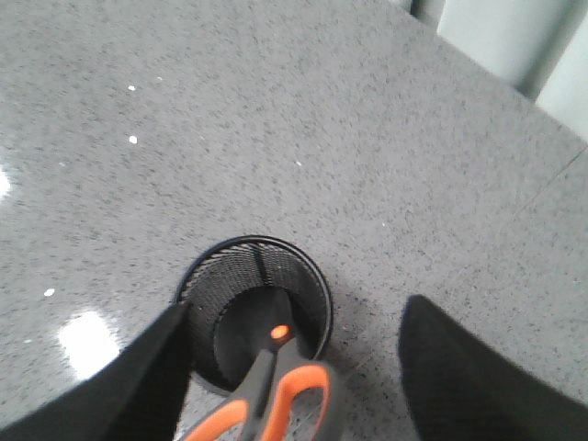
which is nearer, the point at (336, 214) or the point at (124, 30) The point at (336, 214)
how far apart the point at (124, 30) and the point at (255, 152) 0.203 m
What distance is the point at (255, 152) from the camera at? 0.397 m
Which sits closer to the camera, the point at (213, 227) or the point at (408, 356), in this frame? The point at (408, 356)
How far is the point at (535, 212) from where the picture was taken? 0.365 m
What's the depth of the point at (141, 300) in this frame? 0.341 m
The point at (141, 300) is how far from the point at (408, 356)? 0.276 m
